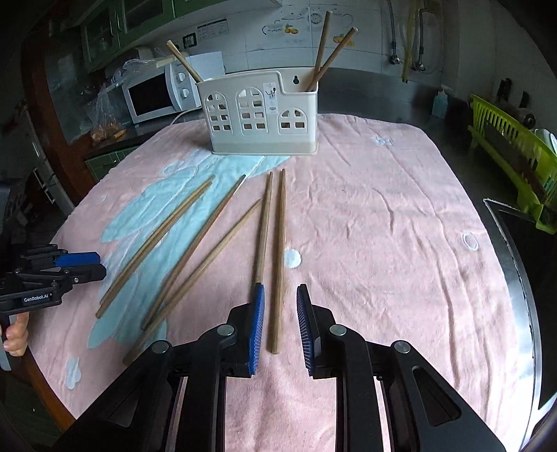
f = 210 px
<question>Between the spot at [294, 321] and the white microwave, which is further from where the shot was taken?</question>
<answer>the white microwave</answer>
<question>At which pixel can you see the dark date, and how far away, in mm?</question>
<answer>I can't answer that: there isn't a dark date in the photo.</answer>
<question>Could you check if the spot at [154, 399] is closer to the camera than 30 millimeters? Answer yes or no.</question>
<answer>no</answer>
